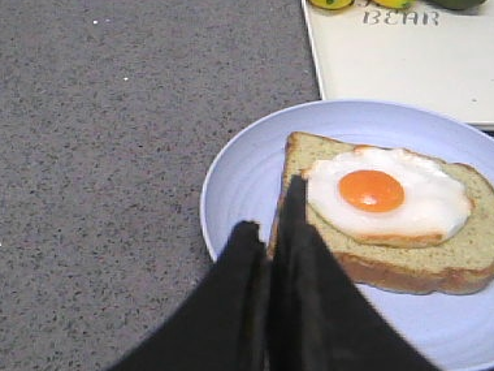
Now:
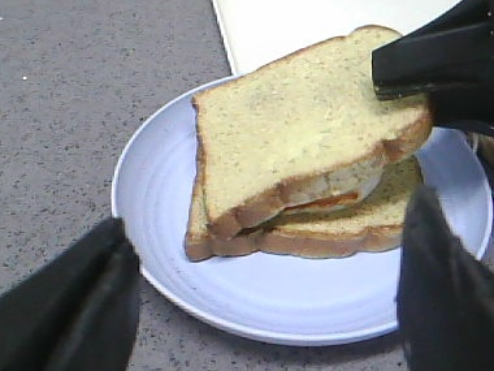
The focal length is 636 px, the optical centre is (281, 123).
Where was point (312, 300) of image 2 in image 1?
hidden
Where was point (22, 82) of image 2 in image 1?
[123, 82]
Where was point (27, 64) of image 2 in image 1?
[129, 66]
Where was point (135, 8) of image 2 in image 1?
[232, 24]
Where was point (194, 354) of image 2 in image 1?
hidden
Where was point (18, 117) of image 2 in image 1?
[116, 115]
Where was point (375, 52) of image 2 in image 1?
moved
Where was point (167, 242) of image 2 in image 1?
hidden
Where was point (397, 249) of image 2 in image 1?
[474, 294]
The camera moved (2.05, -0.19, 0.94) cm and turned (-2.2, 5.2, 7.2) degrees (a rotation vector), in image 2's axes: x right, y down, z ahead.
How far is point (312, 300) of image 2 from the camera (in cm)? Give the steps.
Match in image 1: hidden, so can't triangulate
Depth ~ 34.9 cm
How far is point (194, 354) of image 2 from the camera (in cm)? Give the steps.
Match in image 1: hidden, so can't triangulate
Depth ~ 32.5 cm
